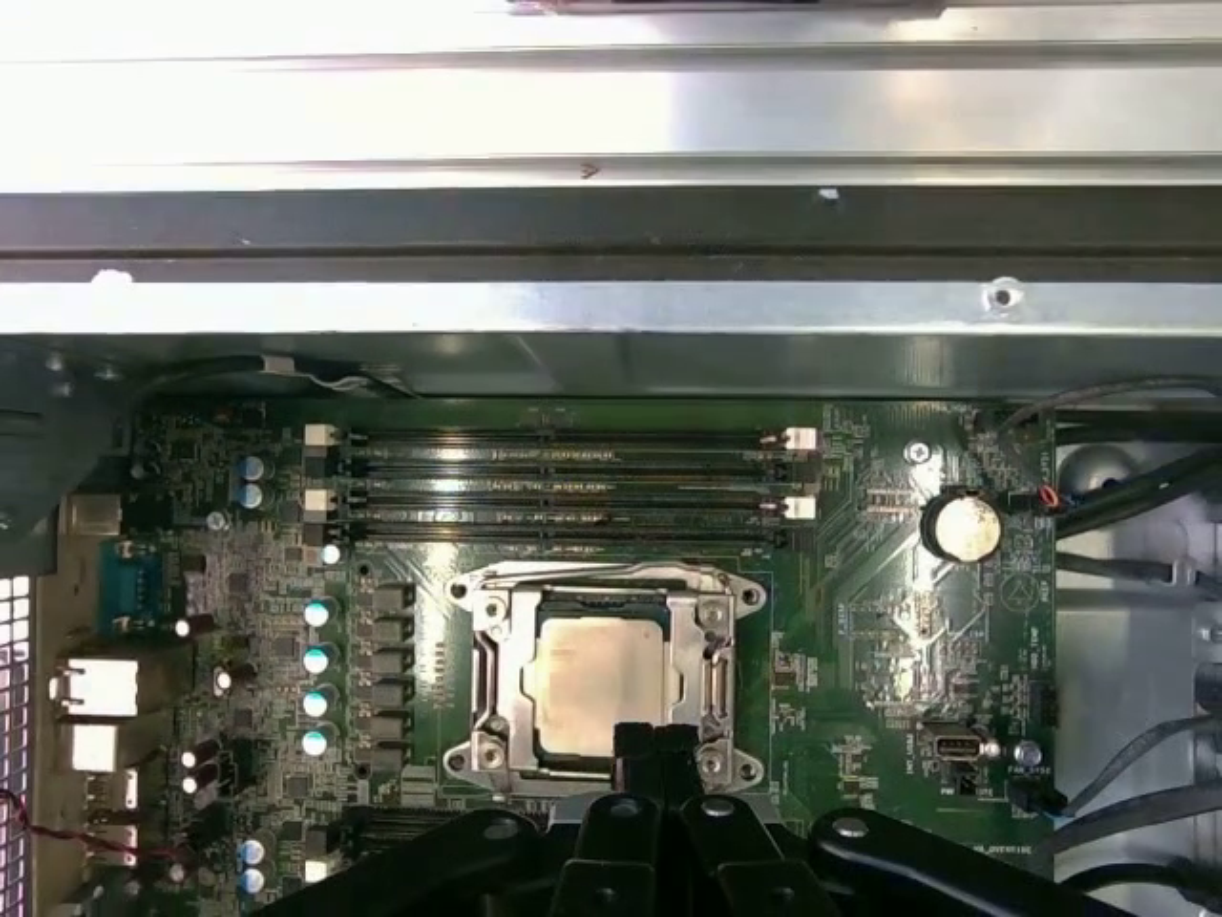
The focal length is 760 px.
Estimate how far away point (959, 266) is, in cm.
9.4
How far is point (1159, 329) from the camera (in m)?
0.093
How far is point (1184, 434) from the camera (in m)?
0.250
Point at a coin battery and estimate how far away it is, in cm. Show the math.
Position in the image: (959, 526)
Endpoints: (921, 528), (1001, 528)
Span in pixels = 1001 − 921 = 80 px
Physical span ≈ 2.4 cm
Depth = focal length × physical span ÷ span in pixels = 760 × 2.4 ÷ 80 = 22.8 cm
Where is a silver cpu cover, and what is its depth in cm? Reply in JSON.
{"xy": [501, 679], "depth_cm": 24.0}
